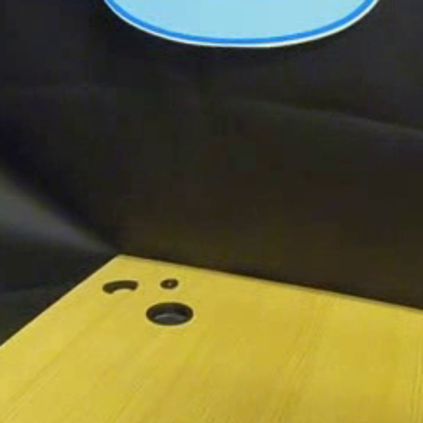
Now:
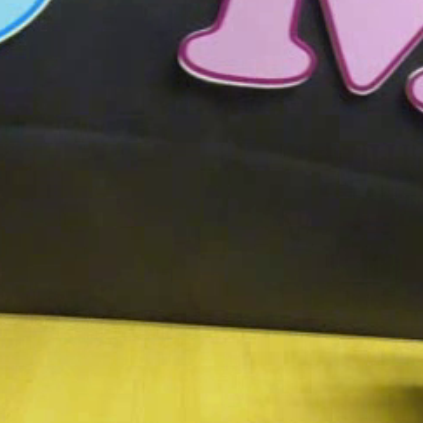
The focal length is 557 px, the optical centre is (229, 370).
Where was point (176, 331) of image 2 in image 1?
out of view
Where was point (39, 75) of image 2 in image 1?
[364, 68]
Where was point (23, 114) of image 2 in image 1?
[346, 101]
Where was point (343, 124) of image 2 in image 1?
out of view
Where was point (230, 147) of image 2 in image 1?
out of view
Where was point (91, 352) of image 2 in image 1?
[374, 332]
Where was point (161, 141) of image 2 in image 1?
out of view
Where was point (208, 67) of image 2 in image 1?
out of view
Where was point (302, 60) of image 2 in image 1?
out of view
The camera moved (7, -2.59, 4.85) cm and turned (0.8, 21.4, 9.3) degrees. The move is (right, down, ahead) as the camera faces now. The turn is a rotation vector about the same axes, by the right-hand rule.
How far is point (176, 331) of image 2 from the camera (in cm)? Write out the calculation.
Match in image 1: out of view, so can't triangulate
Estimated depth ≈ 66.9 cm
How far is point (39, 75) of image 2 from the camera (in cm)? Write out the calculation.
Match in image 1: (364, 68)
Lens distortion: too large to triangulate
Estimated depth ≈ 40.4 cm
